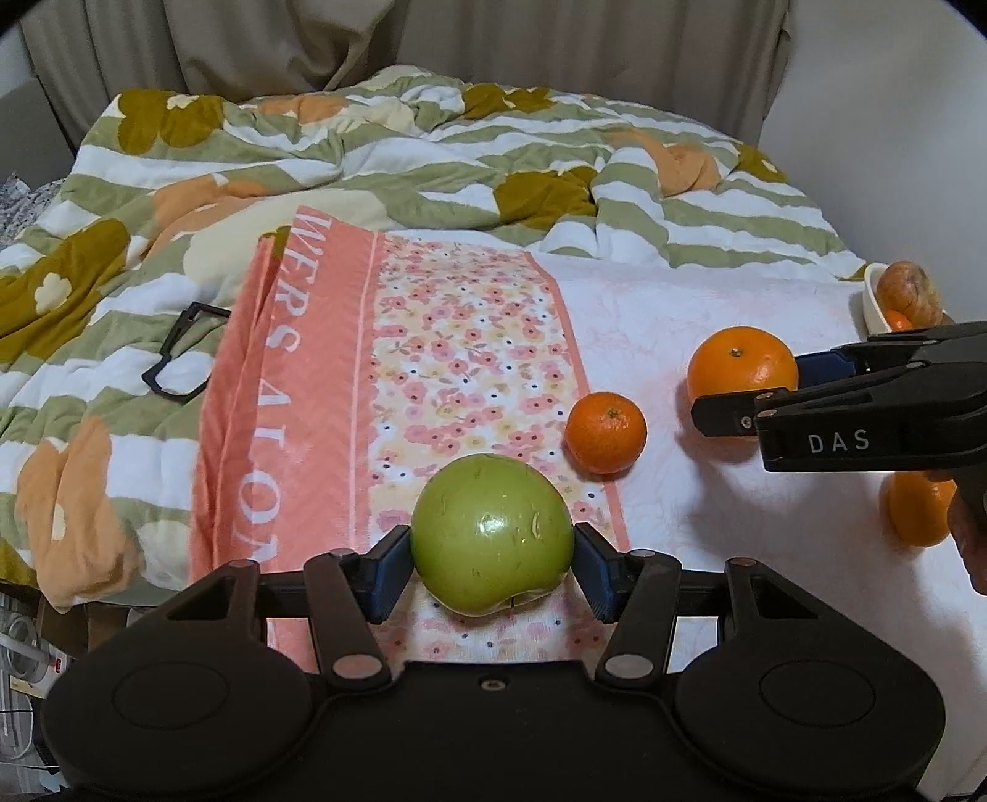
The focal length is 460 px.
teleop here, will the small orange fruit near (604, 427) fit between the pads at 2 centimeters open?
no
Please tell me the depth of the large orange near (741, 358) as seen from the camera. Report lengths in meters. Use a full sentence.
The large orange near (741, 358) sits 0.189 meters from the camera.
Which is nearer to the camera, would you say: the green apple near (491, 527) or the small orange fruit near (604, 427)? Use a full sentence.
Of the small orange fruit near (604, 427) and the green apple near (491, 527), the one nearer the lens is the green apple.
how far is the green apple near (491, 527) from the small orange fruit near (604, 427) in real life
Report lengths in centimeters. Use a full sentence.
A string stretched from the small orange fruit near (604, 427) to the green apple near (491, 527) would measure 8.3 centimeters.
